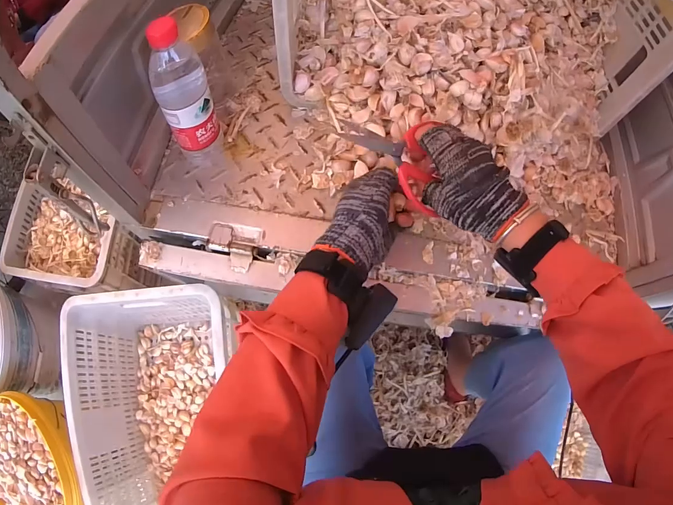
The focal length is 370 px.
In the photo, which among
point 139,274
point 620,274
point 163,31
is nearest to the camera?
point 620,274

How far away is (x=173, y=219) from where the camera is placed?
472mm

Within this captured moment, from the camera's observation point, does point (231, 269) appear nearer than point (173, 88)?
No

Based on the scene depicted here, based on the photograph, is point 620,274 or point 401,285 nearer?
point 620,274

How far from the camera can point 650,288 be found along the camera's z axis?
418 mm

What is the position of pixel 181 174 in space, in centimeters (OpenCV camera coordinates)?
(-22.2, -11.0, 48.8)

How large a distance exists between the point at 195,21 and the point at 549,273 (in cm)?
48.1

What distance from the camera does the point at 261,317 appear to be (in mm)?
299

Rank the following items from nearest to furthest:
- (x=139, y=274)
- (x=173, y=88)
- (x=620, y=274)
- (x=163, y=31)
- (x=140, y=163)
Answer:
(x=620, y=274), (x=163, y=31), (x=173, y=88), (x=140, y=163), (x=139, y=274)

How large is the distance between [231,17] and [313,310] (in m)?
0.592

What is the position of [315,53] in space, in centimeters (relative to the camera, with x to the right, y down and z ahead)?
(-3.5, -27.9, 47.0)

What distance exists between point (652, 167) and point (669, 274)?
184mm

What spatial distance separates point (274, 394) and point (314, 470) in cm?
22.5

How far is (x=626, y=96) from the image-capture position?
0.414 m

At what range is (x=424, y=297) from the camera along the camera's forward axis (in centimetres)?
48.1

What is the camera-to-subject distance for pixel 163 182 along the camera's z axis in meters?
0.479

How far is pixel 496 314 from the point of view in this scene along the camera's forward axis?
1.525 feet

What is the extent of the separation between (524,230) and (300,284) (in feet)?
0.693

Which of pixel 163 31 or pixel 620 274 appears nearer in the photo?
pixel 620 274

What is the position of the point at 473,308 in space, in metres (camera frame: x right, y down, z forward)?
(0.181, 0.075, 0.467)

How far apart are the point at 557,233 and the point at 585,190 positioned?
29.7cm

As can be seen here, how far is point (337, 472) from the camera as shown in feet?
1.345

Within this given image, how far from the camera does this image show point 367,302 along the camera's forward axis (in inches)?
14.14
